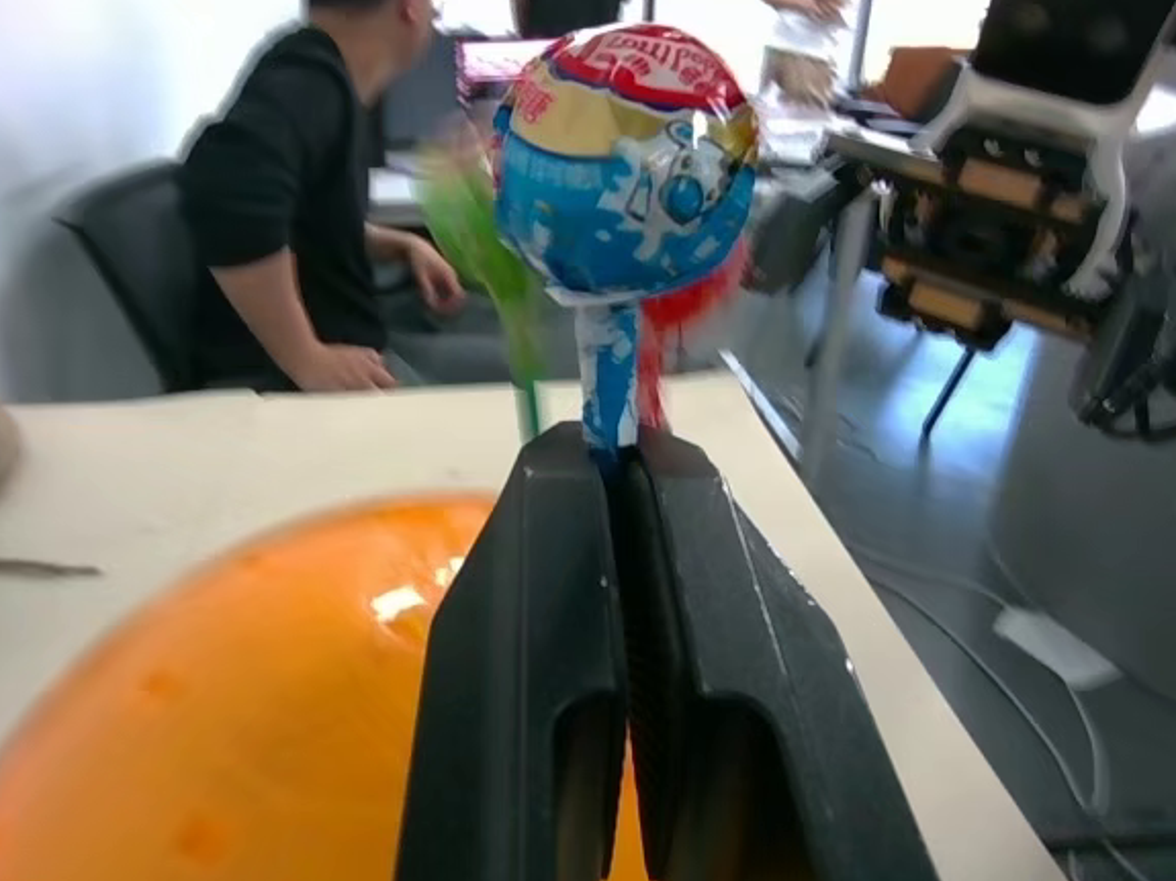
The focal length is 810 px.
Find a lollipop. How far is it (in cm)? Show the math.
Pixel: (626, 129)
Endpoints: (498, 171), (705, 277)
Apparent size = √((705 - 498)² + (277 - 171)²) = 233 px
True size ≈ 2.7 cm
Distance = focal length × true size / apparent size = 810 × 2.7 / 233 = 9.4 cm
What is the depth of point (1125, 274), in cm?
21.1
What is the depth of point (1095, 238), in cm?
20.1
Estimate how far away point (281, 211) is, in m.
0.948
